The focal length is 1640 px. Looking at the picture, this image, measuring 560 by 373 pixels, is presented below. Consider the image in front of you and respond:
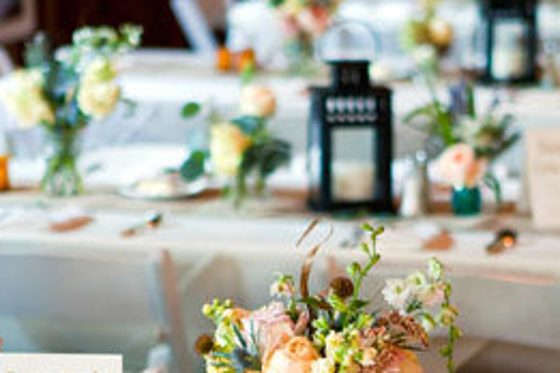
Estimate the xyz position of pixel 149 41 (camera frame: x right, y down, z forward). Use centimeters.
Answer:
(-77, -85, 964)

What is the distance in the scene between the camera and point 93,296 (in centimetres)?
346

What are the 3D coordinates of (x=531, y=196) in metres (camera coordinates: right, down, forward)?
(0.61, 0.02, 3.96)

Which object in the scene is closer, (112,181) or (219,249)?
(219,249)

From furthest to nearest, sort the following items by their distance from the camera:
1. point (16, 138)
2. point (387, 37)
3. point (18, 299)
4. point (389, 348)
1. point (387, 37)
2. point (16, 138)
3. point (18, 299)
4. point (389, 348)

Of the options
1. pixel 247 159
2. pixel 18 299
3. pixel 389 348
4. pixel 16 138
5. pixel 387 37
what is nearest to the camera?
pixel 389 348

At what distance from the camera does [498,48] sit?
19.4ft

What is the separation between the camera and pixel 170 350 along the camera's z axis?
3.58 m

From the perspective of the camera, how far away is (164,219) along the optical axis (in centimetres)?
408

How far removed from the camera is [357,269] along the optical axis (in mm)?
2045

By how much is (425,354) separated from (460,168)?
2.54 ft

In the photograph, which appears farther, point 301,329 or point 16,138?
point 16,138

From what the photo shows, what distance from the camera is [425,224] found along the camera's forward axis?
3973 millimetres

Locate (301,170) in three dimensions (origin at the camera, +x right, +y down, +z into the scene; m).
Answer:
(0.06, -0.05, 4.84)

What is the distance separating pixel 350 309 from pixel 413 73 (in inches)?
162

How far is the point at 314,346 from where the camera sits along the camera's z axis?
202cm

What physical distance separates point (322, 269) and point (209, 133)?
63 centimetres

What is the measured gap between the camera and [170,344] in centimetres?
358

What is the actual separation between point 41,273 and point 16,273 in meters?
0.06

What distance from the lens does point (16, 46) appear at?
7.80 meters

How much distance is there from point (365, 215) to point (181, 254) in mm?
503

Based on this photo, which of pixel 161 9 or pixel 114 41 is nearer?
pixel 114 41

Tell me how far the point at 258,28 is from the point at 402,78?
5.59 feet
